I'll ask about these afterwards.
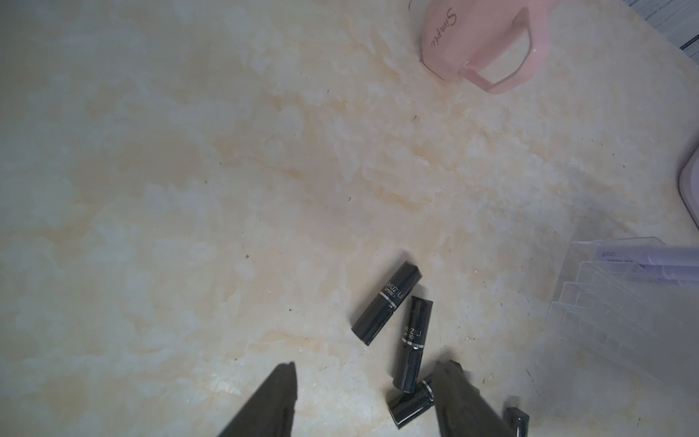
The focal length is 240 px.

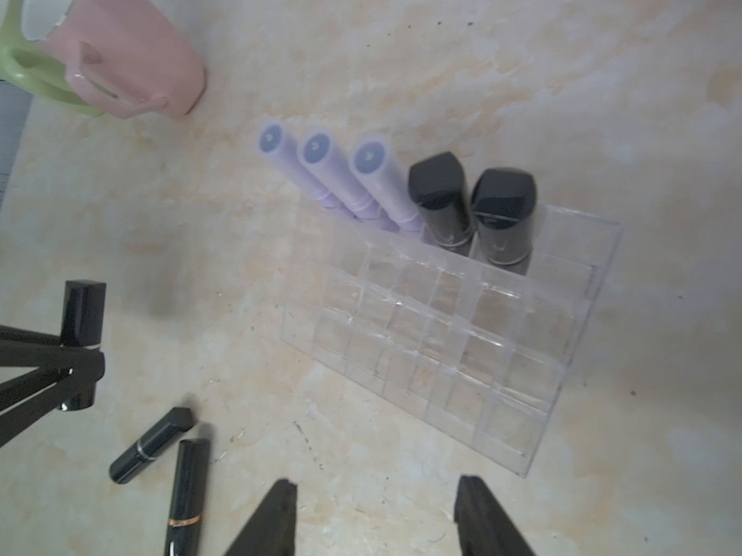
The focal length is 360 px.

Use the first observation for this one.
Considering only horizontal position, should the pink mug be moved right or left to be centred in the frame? Left.
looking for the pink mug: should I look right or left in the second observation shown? Left.
